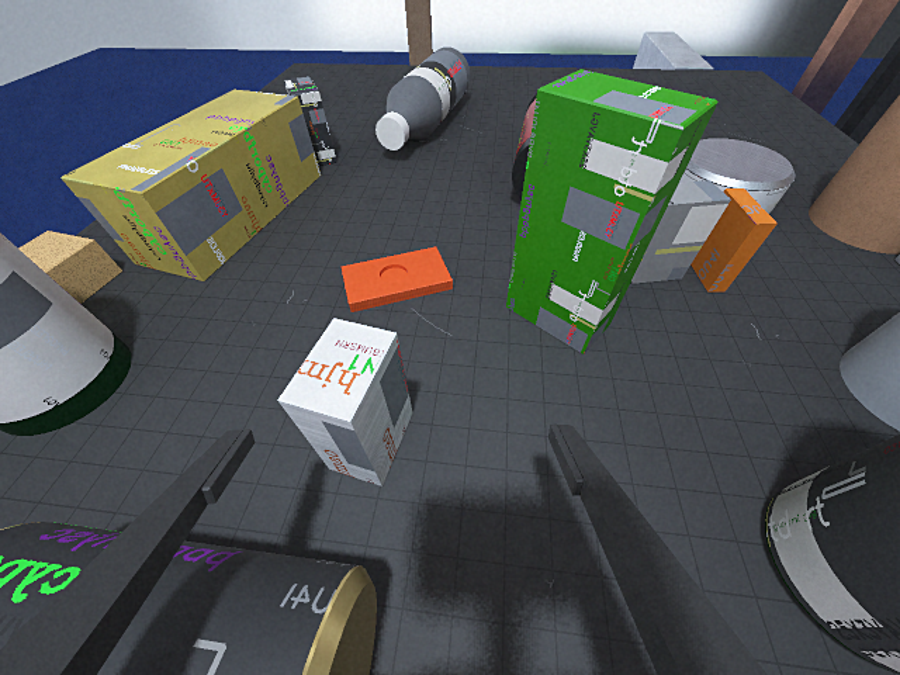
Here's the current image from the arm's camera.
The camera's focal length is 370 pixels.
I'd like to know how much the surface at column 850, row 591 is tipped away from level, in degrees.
90 degrees
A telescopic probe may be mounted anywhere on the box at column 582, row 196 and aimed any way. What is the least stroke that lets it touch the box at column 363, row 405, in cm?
9.6 centimetres
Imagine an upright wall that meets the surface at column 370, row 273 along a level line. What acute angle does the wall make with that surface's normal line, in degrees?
0 degrees
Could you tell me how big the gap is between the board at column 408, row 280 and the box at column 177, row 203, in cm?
9.4 centimetres
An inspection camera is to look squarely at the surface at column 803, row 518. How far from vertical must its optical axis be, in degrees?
90 degrees
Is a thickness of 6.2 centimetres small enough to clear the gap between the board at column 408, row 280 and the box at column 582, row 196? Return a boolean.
false
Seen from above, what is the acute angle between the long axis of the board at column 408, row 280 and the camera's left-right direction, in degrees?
18 degrees
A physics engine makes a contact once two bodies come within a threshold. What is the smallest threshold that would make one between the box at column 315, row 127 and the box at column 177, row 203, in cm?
1.2 centimetres
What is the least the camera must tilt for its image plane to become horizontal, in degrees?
39 degrees
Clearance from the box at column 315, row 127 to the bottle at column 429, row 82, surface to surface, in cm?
4.5 centimetres
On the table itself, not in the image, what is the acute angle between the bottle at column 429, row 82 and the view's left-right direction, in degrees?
72 degrees
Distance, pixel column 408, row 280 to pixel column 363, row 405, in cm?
13.8 centimetres
